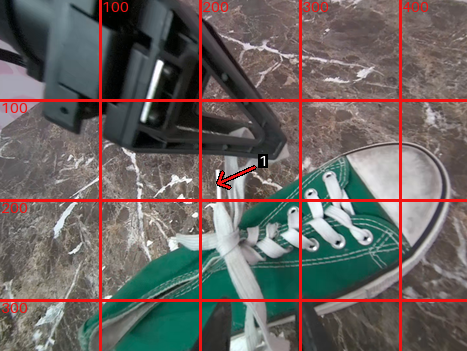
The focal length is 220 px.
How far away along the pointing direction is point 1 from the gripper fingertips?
Roughly 14.5 centimetres
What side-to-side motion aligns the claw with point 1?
Left: 4.4 centimetres
